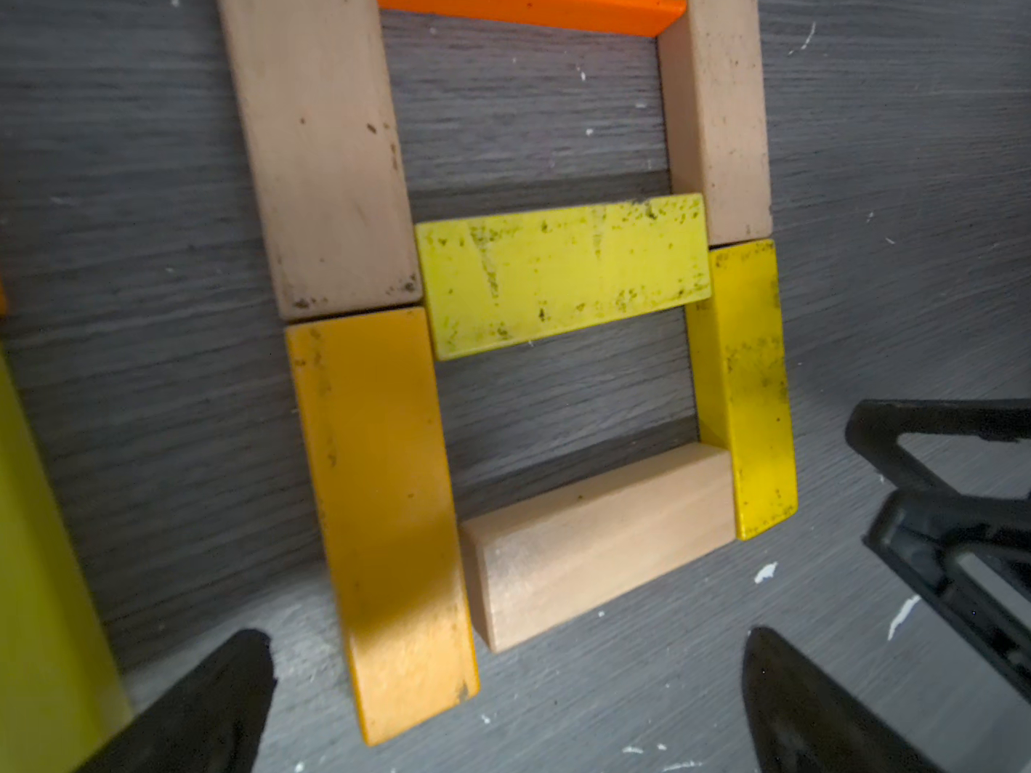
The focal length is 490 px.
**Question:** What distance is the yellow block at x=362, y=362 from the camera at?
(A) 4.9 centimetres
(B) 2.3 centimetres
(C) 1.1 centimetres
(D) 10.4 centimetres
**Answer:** (D) 10.4 centimetres

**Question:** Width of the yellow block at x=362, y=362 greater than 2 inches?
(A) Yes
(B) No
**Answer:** (B) No

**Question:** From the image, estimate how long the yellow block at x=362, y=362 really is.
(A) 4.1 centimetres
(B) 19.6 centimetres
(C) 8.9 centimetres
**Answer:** (C) 8.9 centimetres

